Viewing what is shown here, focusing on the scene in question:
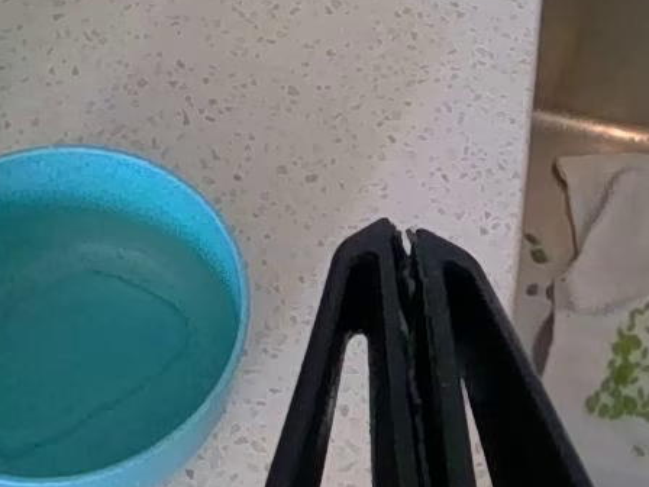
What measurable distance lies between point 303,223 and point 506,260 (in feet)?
0.252

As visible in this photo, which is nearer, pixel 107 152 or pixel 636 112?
pixel 107 152

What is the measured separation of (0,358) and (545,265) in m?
0.386

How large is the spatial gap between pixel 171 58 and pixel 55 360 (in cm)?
14.4

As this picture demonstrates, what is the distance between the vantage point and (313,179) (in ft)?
1.194

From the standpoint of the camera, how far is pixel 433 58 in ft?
1.324

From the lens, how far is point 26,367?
12.03 inches

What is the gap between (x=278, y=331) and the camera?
330mm

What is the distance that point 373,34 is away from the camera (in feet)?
1.339

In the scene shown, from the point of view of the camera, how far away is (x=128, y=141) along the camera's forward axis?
0.366 metres

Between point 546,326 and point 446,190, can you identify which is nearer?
point 446,190

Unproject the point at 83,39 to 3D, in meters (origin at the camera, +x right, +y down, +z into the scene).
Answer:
(-0.100, -0.084, 0.393)

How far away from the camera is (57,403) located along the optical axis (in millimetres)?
301

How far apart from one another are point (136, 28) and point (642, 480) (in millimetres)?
365

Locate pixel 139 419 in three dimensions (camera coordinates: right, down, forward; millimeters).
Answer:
(-60, 57, 301)

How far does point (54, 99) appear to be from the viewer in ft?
1.230

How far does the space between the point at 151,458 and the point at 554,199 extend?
43.0 centimetres

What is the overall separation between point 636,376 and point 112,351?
359mm

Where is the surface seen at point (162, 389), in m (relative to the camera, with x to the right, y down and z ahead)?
(-0.053, 0.048, 0.306)

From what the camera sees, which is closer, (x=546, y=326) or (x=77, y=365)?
(x=77, y=365)

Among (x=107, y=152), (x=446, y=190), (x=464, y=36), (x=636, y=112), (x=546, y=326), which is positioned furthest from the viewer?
(x=636, y=112)

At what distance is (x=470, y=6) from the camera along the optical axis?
0.423 metres

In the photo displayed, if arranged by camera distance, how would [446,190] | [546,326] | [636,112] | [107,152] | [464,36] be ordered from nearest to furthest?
[107,152]
[446,190]
[464,36]
[546,326]
[636,112]
